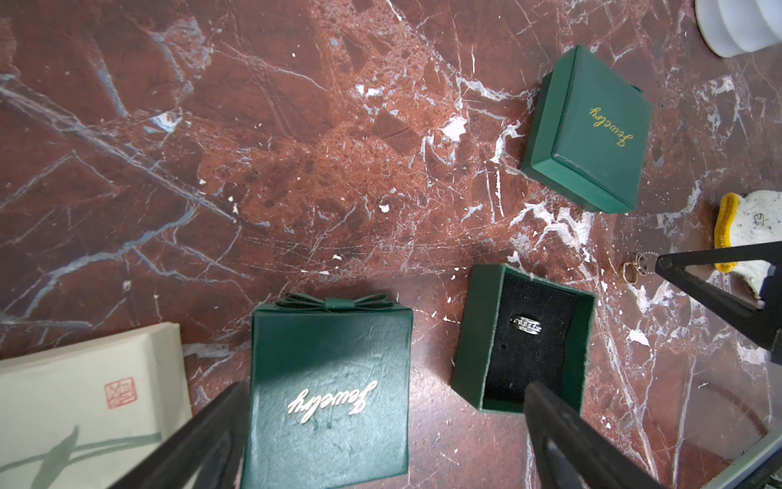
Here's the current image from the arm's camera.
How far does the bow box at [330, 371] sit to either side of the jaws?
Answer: left: 3.0 cm
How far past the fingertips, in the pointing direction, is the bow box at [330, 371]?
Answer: 3.5 cm
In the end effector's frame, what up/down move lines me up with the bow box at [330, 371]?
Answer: down: 2.9 cm
